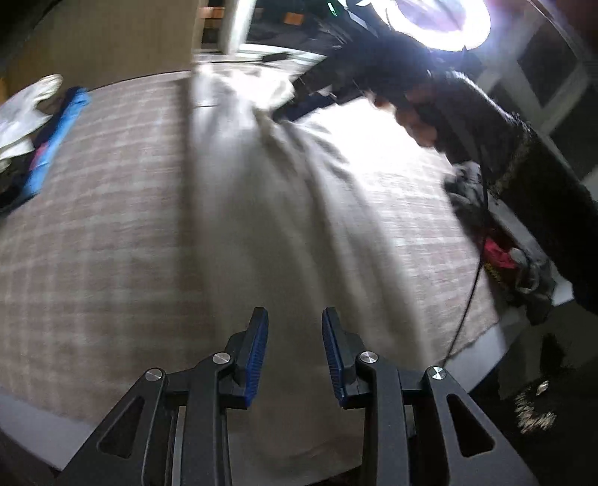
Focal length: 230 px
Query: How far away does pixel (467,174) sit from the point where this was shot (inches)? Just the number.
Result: 11.4
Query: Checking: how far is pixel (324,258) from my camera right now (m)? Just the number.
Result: 0.208
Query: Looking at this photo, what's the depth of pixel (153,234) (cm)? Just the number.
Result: 18.2
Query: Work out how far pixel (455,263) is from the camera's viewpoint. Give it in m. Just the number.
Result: 0.262
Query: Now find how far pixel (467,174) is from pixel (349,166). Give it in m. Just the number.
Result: 0.219
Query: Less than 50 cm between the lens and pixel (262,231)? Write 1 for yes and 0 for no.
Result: 1
